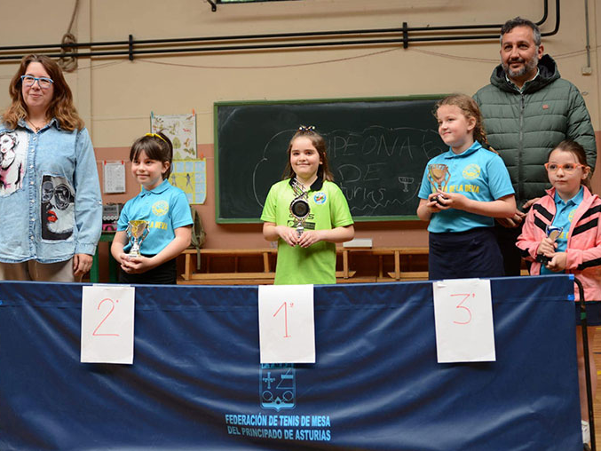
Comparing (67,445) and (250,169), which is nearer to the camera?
(67,445)

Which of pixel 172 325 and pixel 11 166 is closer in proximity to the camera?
pixel 172 325

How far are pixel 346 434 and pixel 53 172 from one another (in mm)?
1604

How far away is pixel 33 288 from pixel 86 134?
871 mm

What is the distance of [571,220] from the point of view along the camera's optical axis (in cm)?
209

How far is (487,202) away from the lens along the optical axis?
6.86 ft

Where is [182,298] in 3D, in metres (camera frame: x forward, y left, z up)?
(1.79, 0.39, -0.24)

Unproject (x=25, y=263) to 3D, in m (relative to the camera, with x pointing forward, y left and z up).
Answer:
(2.32, 1.19, -0.16)

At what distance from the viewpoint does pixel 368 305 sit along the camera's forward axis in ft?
5.70

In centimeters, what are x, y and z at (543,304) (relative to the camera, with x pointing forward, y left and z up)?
(169, -76, -25)

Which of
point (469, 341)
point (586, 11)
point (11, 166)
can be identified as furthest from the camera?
point (586, 11)

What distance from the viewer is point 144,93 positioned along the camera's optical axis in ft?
19.7

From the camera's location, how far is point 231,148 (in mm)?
5932

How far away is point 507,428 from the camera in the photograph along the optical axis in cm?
166

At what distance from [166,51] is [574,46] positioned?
4.40 meters

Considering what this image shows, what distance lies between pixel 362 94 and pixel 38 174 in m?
4.17

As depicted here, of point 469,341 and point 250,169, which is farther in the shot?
point 250,169

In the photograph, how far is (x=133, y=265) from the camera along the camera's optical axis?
2.20m

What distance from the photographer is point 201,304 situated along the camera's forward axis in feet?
5.85

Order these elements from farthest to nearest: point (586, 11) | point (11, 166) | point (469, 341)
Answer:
point (586, 11) → point (11, 166) → point (469, 341)

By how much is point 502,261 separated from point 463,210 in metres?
0.28

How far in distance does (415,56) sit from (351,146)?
47.0 inches

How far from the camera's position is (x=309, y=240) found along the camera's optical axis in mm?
2184
